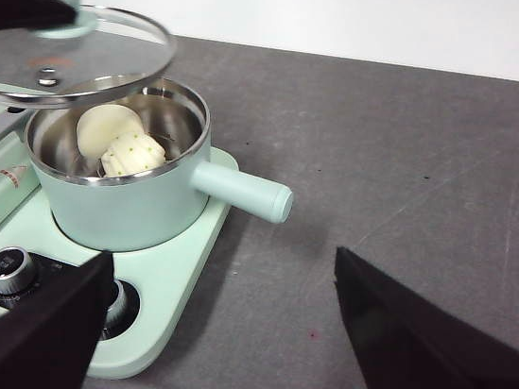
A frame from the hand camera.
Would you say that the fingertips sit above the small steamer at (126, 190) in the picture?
No
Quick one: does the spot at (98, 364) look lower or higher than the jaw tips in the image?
Lower
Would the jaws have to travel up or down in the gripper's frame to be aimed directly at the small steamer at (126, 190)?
Down
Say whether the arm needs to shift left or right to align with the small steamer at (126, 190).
Left
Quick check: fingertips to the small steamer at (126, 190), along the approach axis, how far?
190mm
